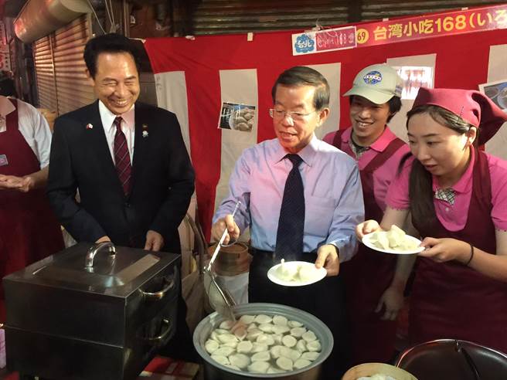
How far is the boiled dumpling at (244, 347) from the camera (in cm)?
163.1
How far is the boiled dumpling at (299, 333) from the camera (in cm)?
169.4
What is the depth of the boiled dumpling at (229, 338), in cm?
164.9
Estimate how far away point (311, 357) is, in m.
1.543
